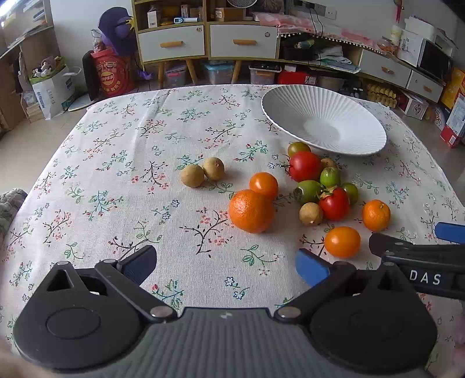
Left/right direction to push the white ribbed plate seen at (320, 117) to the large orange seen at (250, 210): left.
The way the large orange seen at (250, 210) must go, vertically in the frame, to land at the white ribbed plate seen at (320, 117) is up.
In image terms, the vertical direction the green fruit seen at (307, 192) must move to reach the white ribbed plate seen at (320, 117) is up.
